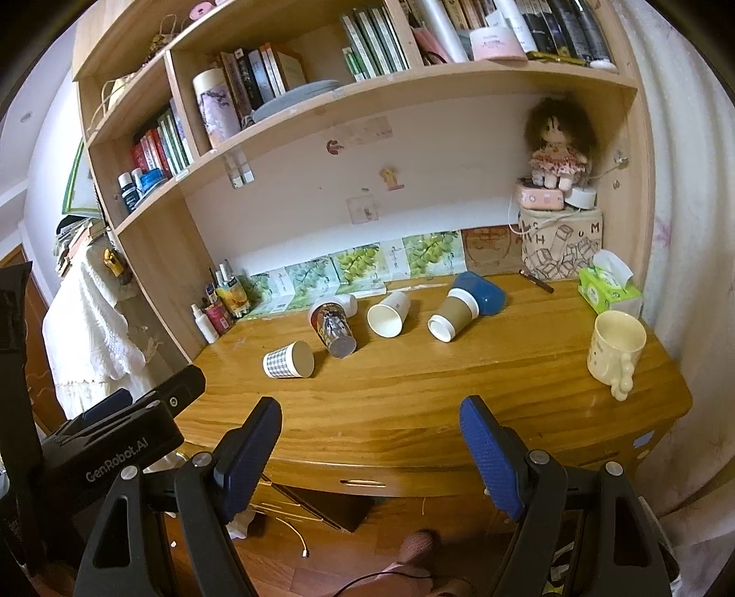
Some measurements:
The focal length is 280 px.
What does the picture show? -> A wooden desk with several cups lying on their sides, a yellow mug and a tissue box, below shelves of books, with black gripper parts in the foreground.
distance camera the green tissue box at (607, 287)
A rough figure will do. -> 383 mm.
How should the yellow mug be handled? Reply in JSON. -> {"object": "yellow mug", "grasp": "by the handle or around the body", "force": "gentle but firm", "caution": "keep it upright in case it holds liquid, and avoid knocking it"}
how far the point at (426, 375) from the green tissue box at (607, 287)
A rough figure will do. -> 379 mm.
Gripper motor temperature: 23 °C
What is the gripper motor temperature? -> 23 °C
